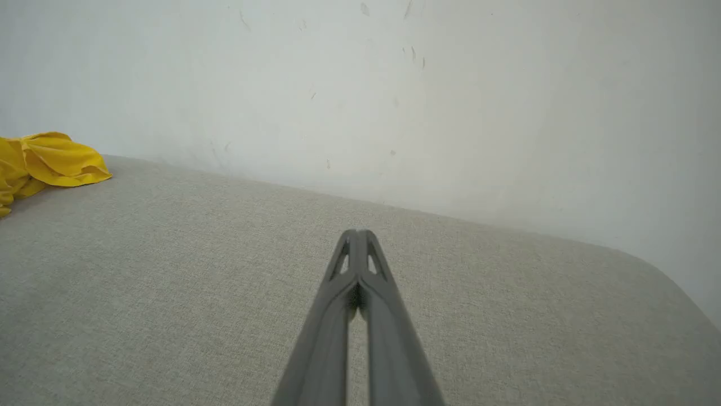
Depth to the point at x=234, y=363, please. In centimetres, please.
It's 20.7cm away.
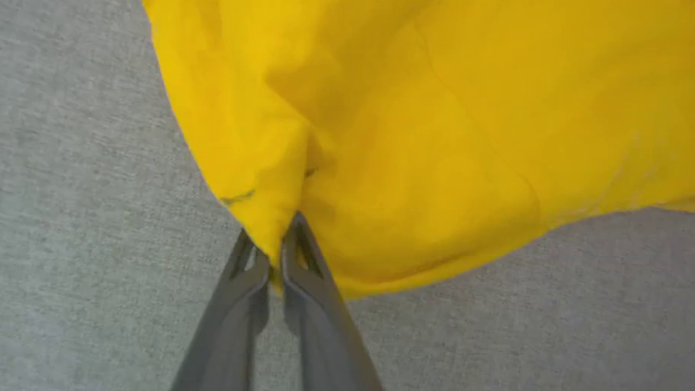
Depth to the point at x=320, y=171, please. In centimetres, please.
It's 12.8cm away.
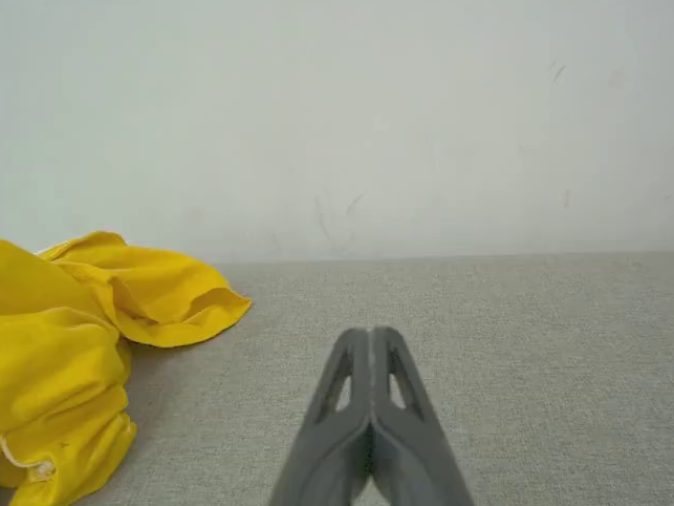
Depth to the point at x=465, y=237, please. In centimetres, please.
It's 56.3cm away.
